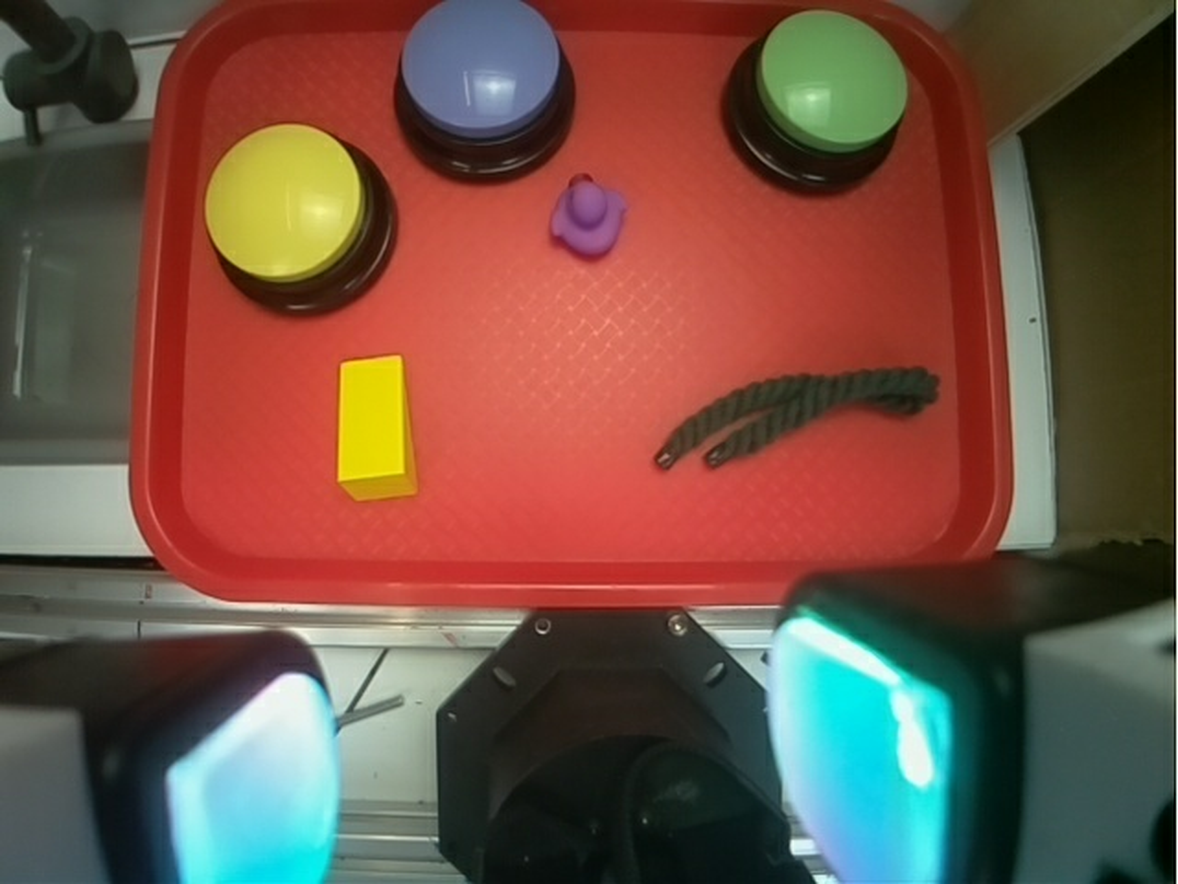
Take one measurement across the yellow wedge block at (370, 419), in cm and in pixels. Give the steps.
Real size ≈ 6.2 cm
Edges: (364, 360), (379, 499)
Size in the image = √((379 − 364)² + (499 − 360)²) = 140 px
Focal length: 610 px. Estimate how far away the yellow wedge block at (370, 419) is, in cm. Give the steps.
Distance from the camera = focal length × real size ÷ size in the image = 610 × 6.2 ÷ 140 = 27.0 cm
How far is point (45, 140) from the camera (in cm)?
29.4
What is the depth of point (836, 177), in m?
0.282
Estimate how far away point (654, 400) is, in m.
0.284
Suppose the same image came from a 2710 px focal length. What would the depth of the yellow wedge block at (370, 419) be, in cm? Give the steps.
Distance from the camera = focal length × real size ÷ size in the image = 2710 × 6.2 ÷ 140 = 120.0 cm
